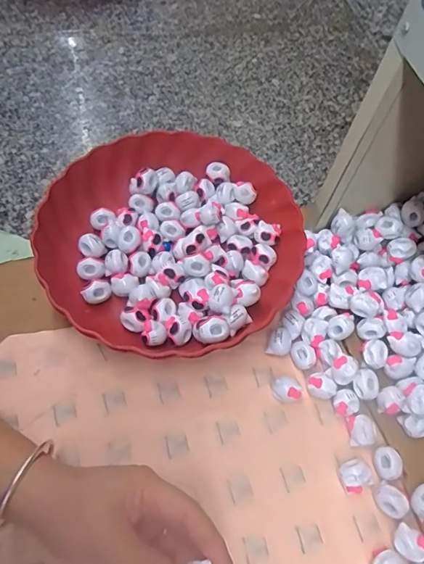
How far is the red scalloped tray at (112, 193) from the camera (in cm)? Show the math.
Edges: (31, 244), (306, 244)
True size ~ 26.6 cm
Apparent size = 306 - 31 = 275 px
Focal length ~ 440 px
Depth = focal length * true size / apparent size = 440 * 26.6 / 275 = 42.6 cm
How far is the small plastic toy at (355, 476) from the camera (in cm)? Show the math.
Edges: (355, 458), (355, 493)
True size ~ 2.8 cm
Apparent size = 493 - 458 = 35 px
Depth = focal length * true size / apparent size = 440 * 2.8 / 35 = 35.2 cm
